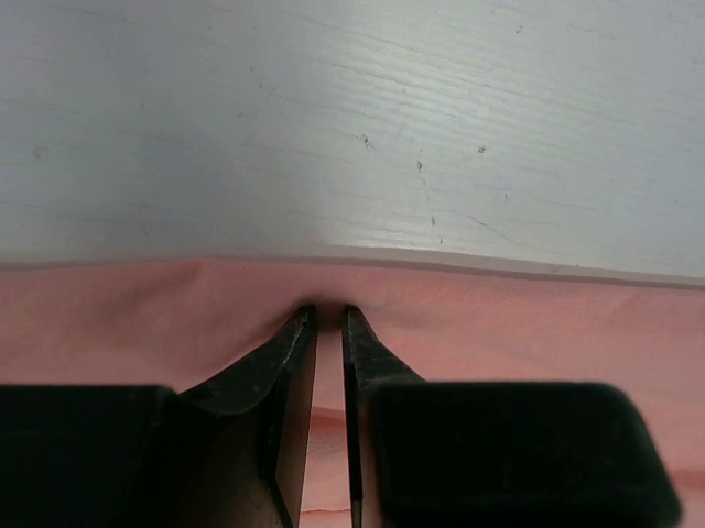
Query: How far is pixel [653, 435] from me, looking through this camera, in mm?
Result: 196 mm
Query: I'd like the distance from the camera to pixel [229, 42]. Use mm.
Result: 115 mm
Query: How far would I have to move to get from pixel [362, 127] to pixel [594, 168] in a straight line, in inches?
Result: 3.1 in
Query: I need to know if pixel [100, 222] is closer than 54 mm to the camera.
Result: no
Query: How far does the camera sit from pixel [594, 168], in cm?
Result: 14.2 cm
